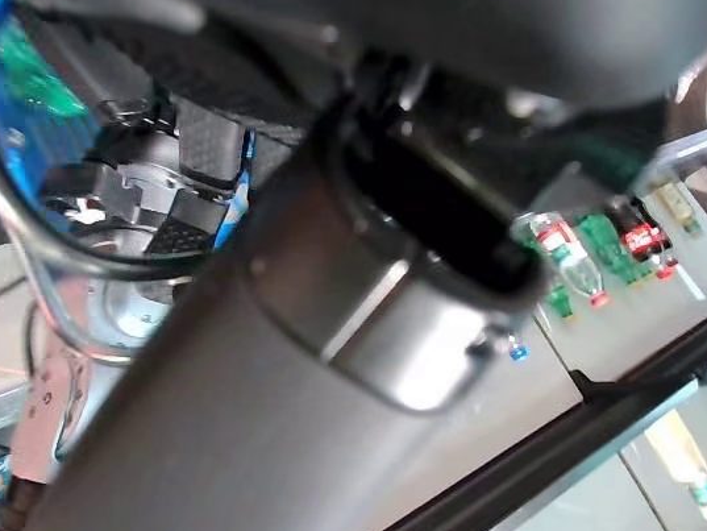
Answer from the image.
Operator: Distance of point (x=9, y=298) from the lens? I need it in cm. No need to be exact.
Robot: That's 71 centimetres.
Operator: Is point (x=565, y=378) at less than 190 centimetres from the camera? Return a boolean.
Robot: True
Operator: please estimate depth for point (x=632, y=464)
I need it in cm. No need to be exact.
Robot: Its depth is about 89 centimetres.
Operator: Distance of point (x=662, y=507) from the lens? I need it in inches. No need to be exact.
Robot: Close to 34 inches.
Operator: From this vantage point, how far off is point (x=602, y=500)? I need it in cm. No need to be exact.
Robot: I'd estimate 84 centimetres.
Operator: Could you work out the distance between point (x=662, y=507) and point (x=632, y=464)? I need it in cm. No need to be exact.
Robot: roughly 11 centimetres
